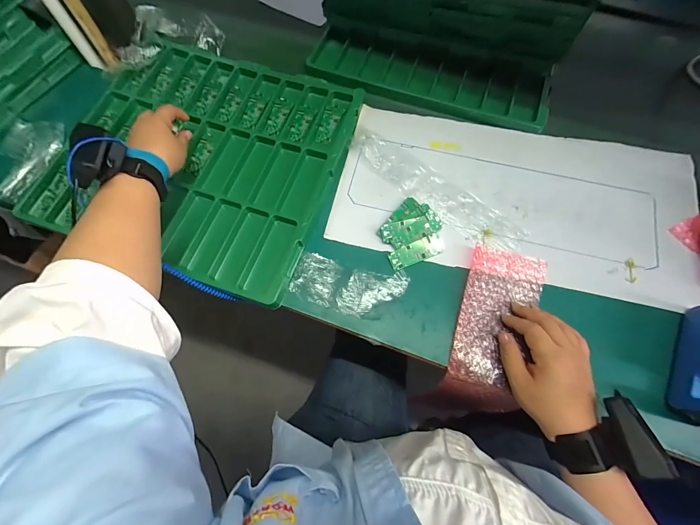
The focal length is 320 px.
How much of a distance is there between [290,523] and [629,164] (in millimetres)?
618

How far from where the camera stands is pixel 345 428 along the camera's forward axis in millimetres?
510

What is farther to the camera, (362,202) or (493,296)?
(362,202)

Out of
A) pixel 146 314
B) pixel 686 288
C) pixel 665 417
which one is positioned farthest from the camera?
pixel 686 288

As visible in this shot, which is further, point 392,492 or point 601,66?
point 601,66

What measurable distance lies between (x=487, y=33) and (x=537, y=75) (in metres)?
0.109

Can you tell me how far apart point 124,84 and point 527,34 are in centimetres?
63.2

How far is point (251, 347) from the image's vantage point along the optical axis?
95.9 cm

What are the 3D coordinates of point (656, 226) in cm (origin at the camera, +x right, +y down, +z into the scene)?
(42.4, -5.0, 44.7)

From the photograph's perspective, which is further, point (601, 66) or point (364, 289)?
point (601, 66)

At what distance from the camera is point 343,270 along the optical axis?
16.95 inches

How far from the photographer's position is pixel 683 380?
0.360 meters

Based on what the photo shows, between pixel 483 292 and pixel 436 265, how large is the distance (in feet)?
0.218

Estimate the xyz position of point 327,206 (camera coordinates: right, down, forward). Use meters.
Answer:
(-0.032, -0.081, 0.462)

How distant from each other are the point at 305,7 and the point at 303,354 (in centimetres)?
83.3

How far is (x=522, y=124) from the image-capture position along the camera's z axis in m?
0.504

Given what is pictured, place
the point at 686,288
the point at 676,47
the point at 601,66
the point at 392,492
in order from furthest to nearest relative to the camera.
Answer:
the point at 601,66
the point at 676,47
the point at 686,288
the point at 392,492

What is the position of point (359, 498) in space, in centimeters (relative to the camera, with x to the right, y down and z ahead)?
(0.6, 15.4, 21.2)

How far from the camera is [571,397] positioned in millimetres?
328

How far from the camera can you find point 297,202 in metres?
0.448

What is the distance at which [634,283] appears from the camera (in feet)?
1.383

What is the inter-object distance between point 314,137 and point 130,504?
0.469 m

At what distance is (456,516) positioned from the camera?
0.659 ft
